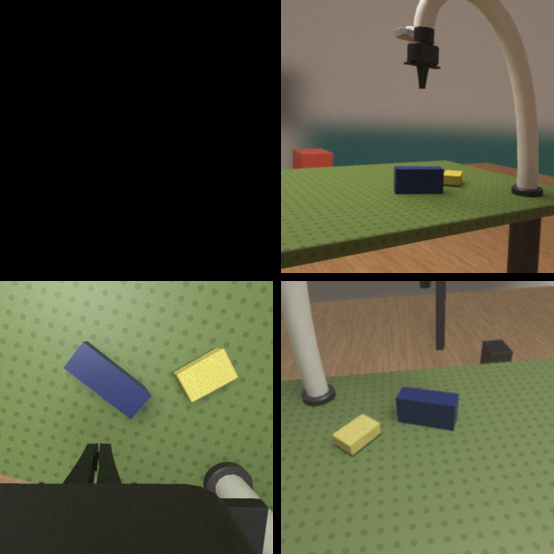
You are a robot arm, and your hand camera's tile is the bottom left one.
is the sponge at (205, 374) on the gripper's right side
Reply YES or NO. YES
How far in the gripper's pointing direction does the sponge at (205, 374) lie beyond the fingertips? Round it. around 0.26 m
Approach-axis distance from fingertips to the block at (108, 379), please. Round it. around 0.22 m
